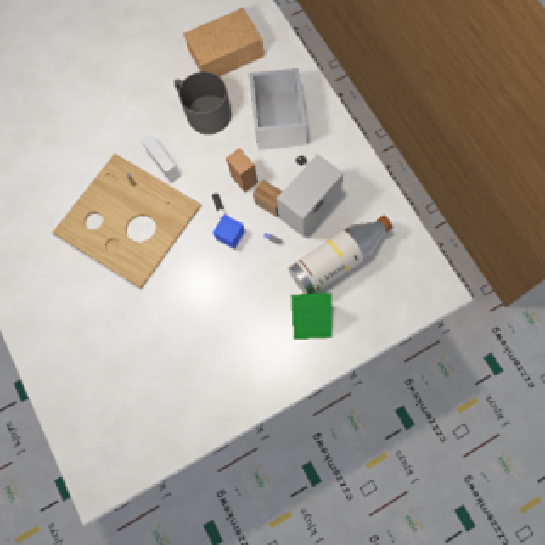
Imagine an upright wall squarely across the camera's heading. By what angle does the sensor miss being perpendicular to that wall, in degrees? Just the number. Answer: 17
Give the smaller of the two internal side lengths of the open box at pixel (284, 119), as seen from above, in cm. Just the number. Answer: 7.8
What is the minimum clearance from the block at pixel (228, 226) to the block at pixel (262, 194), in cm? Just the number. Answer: 5.3
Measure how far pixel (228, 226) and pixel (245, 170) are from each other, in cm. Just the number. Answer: 10.2
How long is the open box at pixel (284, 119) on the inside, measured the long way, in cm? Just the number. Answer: 10.7
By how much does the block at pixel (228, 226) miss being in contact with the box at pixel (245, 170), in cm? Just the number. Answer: 6.4
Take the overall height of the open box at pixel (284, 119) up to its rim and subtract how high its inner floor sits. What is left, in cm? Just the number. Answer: 6.6
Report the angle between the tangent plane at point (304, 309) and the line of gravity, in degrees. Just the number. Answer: 41
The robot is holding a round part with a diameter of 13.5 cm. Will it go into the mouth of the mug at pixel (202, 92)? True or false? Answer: false
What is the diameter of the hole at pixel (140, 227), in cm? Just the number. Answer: 5.3
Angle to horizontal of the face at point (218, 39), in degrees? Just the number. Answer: 0
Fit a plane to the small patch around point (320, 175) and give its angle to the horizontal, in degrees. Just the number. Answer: 0
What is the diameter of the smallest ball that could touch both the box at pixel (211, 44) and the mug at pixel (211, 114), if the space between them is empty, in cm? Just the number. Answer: 2.9
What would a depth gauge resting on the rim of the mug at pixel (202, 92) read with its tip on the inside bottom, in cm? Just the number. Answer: 7.6
